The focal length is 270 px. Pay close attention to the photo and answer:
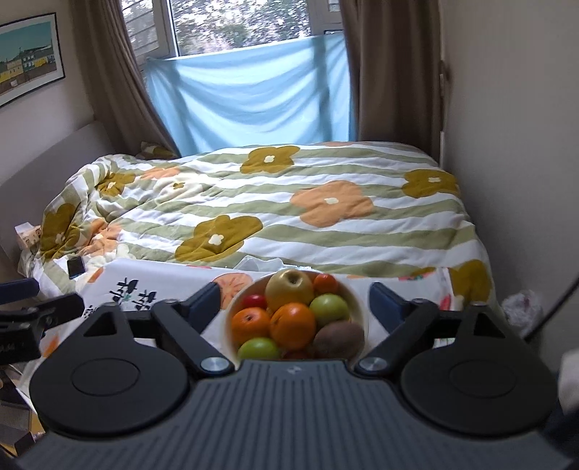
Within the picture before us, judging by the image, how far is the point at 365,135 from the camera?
1.417 meters

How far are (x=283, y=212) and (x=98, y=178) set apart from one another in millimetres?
1006

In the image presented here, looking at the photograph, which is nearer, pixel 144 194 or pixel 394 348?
pixel 394 348

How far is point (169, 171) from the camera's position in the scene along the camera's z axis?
127.7 cm

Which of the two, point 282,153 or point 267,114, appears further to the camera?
point 267,114

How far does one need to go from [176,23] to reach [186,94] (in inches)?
20.14

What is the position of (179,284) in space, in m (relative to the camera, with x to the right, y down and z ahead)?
(-0.213, 0.115, 0.468)

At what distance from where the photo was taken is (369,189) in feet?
3.187

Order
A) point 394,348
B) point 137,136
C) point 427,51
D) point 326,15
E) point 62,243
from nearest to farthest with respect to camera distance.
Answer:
point 394,348 < point 62,243 < point 427,51 < point 326,15 < point 137,136

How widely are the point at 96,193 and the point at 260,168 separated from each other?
85.0cm

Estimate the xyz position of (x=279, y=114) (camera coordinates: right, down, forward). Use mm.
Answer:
(-81, -664, 1556)

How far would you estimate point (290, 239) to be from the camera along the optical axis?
2.661 feet

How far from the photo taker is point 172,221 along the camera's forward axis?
3.269ft

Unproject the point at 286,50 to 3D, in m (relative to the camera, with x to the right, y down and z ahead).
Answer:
(-0.037, -0.993, 1.319)

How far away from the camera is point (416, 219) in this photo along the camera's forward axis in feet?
2.589

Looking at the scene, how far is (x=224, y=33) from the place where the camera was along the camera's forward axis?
1.283 metres

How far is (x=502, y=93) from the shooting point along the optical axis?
2.062 ft

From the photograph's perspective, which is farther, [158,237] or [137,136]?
[137,136]

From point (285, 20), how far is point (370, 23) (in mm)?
506

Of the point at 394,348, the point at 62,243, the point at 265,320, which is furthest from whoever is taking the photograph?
the point at 62,243

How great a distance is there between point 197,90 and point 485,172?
1.649m

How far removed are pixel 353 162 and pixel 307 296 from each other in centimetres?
88.5

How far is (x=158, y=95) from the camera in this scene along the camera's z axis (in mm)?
1523
